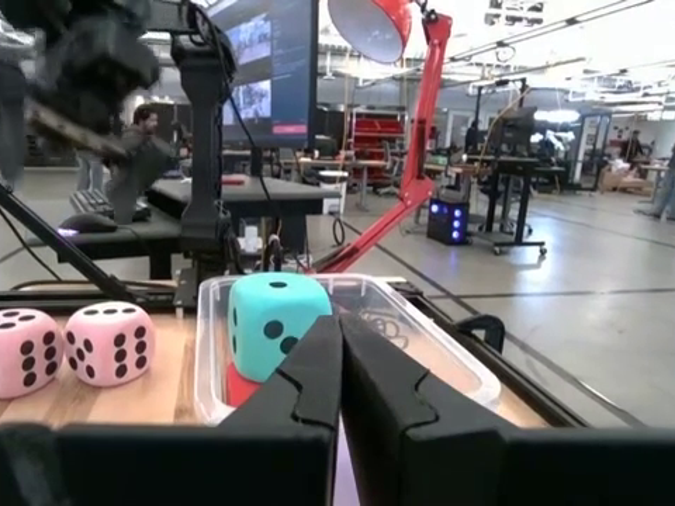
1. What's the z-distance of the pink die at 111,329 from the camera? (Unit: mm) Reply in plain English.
Seen from the camera, the pink die at 111,329 lies at a depth of 519 millimeters.
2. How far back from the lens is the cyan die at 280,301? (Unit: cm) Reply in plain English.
The cyan die at 280,301 is at a depth of 38.2 centimeters.
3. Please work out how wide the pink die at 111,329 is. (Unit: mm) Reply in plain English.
The width of the pink die at 111,329 is 96 millimeters.
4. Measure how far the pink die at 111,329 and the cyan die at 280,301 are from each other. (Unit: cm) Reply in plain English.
The vector from the pink die at 111,329 to the cyan die at 280,301 has a length of 24.3 centimeters.
